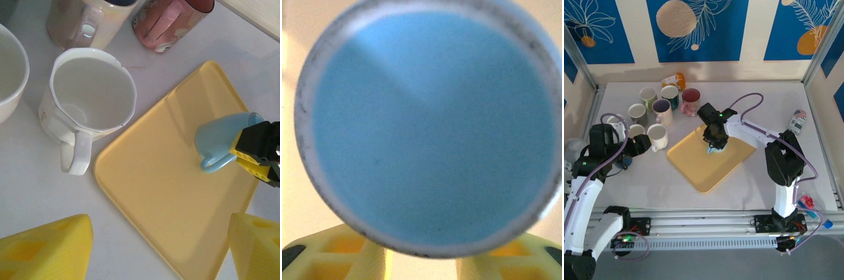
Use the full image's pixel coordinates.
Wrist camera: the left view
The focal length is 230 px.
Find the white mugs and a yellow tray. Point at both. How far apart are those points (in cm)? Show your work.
White mugs: pixel (89, 96), depth ≈ 28.0 cm
Yellow tray: pixel (156, 193), depth ≈ 34.9 cm
Difference across the image ≈ 15.7 cm
Depth difference = 34.9 − 28.0 = 6.9 cm
Straight-line distance = √(difference across the image² + depth difference²) = √(15.7² + 6.9²) = 17.1 cm
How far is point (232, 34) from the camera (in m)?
0.608
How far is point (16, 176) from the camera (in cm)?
25.3
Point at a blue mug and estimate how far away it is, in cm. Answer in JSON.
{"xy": [223, 137], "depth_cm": 36.5}
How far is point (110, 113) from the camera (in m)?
0.260
